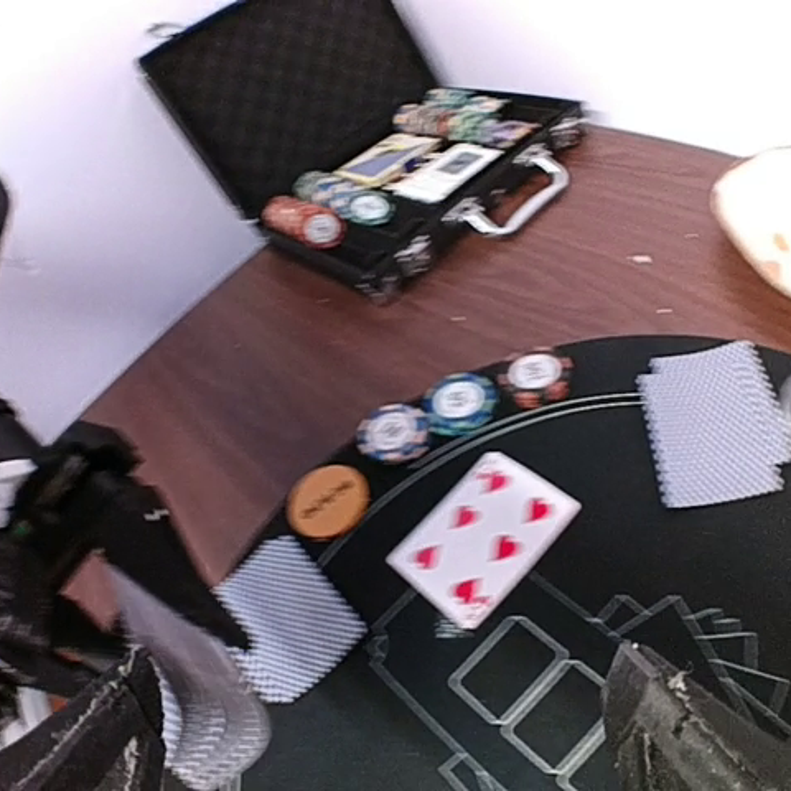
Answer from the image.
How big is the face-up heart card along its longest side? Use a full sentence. Along its longest axis, the face-up heart card measures 3.5 inches.
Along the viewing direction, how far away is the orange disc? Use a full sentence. In camera coordinates, the orange disc has a depth of 12.9 inches.
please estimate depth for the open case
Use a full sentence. The distance between the camera and the open case comes out to 22.4 inches.
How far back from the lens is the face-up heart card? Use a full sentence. The distance between the camera and the face-up heart card comes out to 11.1 inches.
